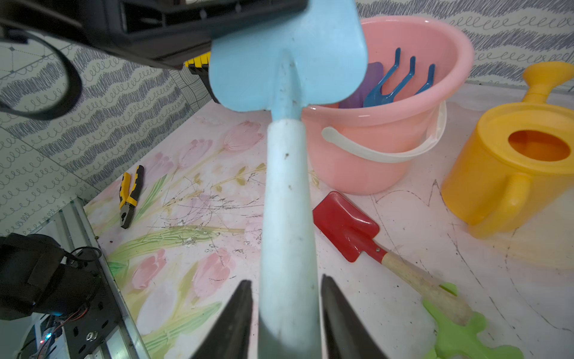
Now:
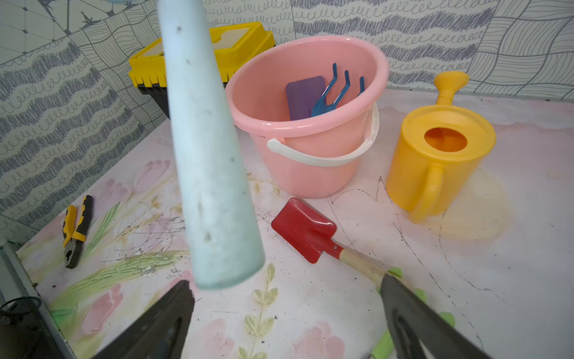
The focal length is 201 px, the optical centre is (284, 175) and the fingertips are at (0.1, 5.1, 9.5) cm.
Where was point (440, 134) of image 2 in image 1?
[523, 139]
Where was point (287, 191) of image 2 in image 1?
[327, 183]
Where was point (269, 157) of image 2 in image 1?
[316, 145]
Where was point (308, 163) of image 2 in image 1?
[363, 157]
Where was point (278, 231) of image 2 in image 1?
[315, 223]
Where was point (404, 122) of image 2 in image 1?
[482, 120]
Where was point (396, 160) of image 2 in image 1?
[461, 164]
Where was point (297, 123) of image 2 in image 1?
[356, 112]
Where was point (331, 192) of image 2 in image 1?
[376, 190]
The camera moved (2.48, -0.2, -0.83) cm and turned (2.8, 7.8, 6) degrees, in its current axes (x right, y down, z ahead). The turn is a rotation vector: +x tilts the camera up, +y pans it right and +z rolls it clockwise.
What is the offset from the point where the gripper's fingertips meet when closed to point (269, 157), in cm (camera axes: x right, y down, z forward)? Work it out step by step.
Same point in image 1: (316, 145)
Lens distortion: small
Without the rotation = (316, 145) rotated by (-2.8, -7.8, -6) degrees = (286, 154)
Disparity in x = 286 - 269 = 17 px
Pixels from centre = 286 - 284 = 2 px
Depth = (focal length · move right - pixels from centre · move ahead) / disparity = (201 · 2.48 - 2 · (-0.83)) / 17 = (498.48 - (-1.66)) / 17 = 500.14 / 17 = 29.4 cm
Right of the camera ≈ -2.1 cm
Down from the camera ≈ -2.4 cm
Offset = (right, down, depth) - fingertips = (-2.1, -2.4, 29.4) - (0.1, 5.1, 9.5) = (-2.2, -7.5, 19.9) cm
Between the fingers? no
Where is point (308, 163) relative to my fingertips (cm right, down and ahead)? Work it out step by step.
Same point in image 1: (363, 157)
Lens distortion: small
Without the rotation = (363, 157) rotated by (-2.8, -7.8, -6) degrees = (331, 161)
Disparity in x = 331 - 308 = 23 px
Pixels from centre = 331 - 284 = 47 px
Depth = (focal length · move right - pixels from centre · move ahead) / disparity = (201 · 2.48 - 47 · (-0.83)) / 23 = (498.48 - (-39.01)) / 23 = 537.49 / 23 = 23.4 cm
Right of the camera = (x - centre x) · depth / focal length = (308 - 284) · 23.4 / 201 = 2.8 cm
Down from the camera = (y - centre y) · depth / focal length = (163 - 175) · 23.4 / 201 = -1.4 cm
Offset = (right, down, depth) - fingertips = (2.8, -1.4, 23.4) - (0.1, 5.1, 9.5) = (2.7, -6.5, 13.9) cm
Between the fingers? no
